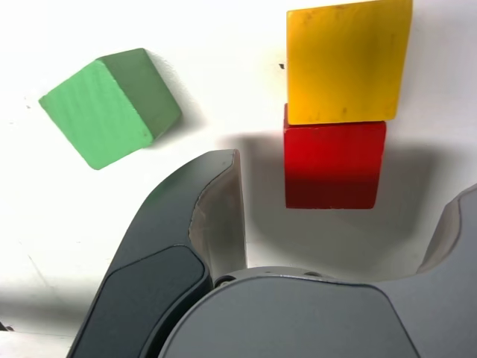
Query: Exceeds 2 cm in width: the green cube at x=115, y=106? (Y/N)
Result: Y.
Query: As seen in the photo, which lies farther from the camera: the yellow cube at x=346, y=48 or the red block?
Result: Farther: the red block
